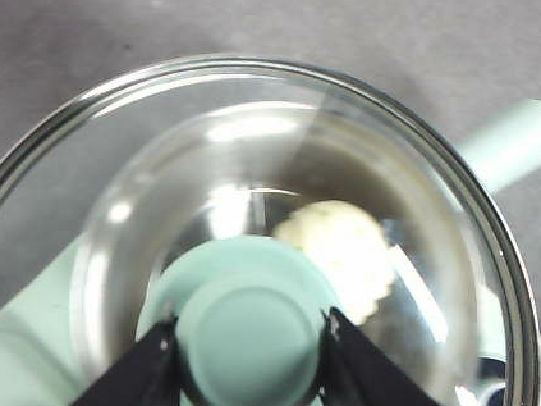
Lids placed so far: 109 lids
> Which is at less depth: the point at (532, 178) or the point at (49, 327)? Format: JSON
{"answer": "point at (49, 327)"}
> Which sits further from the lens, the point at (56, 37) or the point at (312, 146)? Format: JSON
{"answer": "point at (56, 37)"}
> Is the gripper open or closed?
The gripper looks closed around the lid's green knob.
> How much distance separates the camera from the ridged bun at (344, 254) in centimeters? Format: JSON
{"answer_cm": 18.4}
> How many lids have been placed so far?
109 lids have been placed so far.
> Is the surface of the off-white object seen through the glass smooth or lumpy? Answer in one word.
Lumpy
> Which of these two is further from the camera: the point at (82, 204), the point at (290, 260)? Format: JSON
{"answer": "point at (82, 204)"}
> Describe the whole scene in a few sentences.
A clear glass lid with a metal rim and a mint-green knob is seen from above, with black gripper fingers at the knob. Through the glass there is a shiny metal pot holding a pale, off-white piece of what looks like food. The surface around it is grey.
